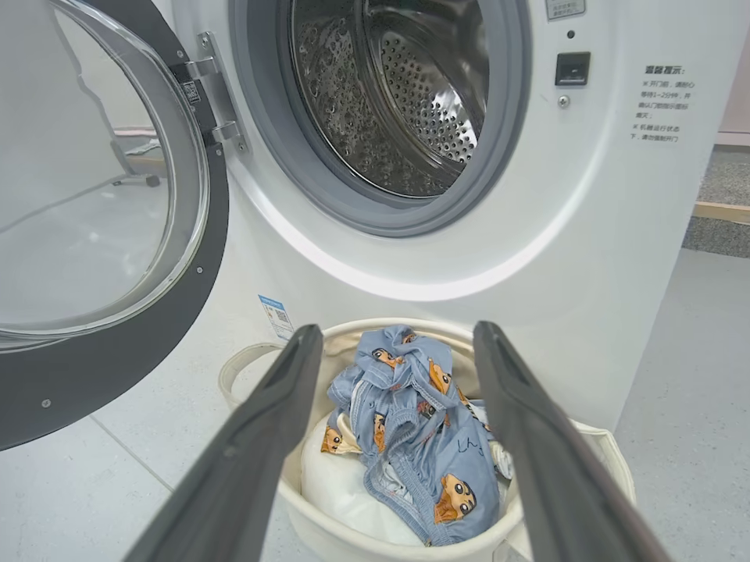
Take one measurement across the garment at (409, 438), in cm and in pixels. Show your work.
True size ≈ 13.0 cm
Edge pixels: (361, 461), (472, 410)
Apparent size = √((472 − 361)² + (461 − 410)²) = 122 px
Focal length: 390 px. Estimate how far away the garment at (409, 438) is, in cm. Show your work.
Distance = focal length × true size / apparent size = 390 × 13.0 / 122 = 41.6 cm
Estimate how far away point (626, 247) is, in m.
0.307
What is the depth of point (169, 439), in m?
0.651
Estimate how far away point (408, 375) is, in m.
0.392
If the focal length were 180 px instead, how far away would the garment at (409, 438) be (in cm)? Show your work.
Distance = focal length × true size / apparent size = 180 × 13.0 / 122 = 19.2 cm
